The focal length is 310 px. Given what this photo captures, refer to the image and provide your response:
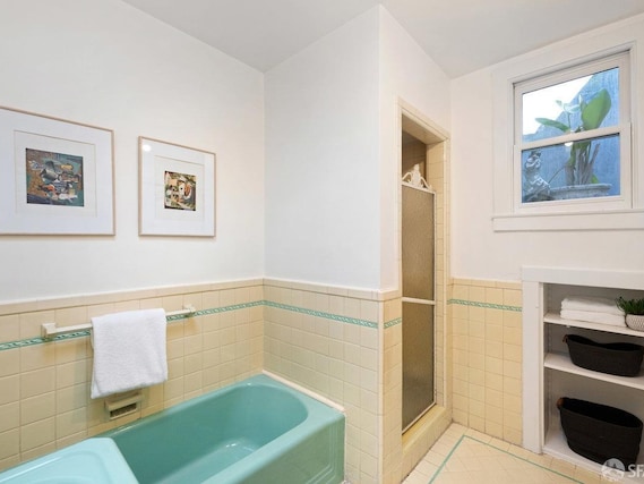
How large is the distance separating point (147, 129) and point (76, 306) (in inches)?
37.1

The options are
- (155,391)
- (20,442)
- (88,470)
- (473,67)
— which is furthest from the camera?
(473,67)

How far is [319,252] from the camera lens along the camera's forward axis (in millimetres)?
1832

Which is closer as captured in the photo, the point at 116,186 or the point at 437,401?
the point at 116,186

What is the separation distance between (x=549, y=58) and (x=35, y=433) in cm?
327

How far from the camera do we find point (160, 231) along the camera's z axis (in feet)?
5.66

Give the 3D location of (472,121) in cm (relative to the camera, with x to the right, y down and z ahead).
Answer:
(106, -84, 212)

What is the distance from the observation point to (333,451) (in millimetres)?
1632

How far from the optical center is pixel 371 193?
5.17 feet

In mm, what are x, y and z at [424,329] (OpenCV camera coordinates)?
(703, 592, 2059)

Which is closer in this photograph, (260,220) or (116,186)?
(116,186)

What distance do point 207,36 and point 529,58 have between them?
1.98m

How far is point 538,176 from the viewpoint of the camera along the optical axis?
1919mm

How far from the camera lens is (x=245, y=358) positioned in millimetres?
2081

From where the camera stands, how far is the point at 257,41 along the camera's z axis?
1.86 metres

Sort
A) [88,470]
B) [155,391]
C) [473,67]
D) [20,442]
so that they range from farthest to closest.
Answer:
[473,67]
[155,391]
[20,442]
[88,470]

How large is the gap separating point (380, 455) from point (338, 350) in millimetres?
537

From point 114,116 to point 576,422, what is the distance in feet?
9.87

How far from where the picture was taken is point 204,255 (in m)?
1.91

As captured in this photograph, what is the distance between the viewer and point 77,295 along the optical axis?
1.47 metres

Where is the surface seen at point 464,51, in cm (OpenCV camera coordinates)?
(90, -120, 189)

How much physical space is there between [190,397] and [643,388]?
2.42m

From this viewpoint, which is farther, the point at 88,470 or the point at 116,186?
the point at 116,186
